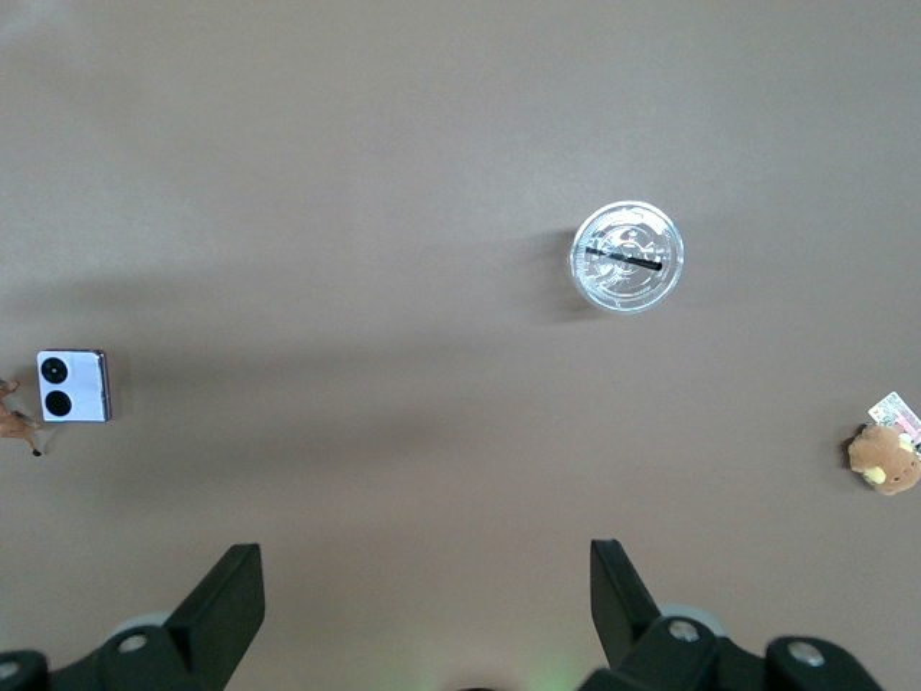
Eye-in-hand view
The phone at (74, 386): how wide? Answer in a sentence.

I'd put it at 3 inches.

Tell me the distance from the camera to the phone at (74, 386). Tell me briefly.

Looks like 26 inches.

